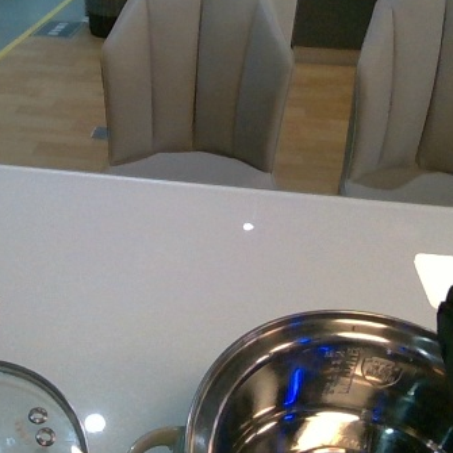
1. Should the arm shift up or down, in the image from its camera, to be aimed at the pot at (323,403)?
down
2. Lateral offset direction of the pot at (323,403) relative to the TCP: left or right?
right
3. Determine the axial distance between the fingertips and the pot at (323,403). Report lengths in inches.
7.4
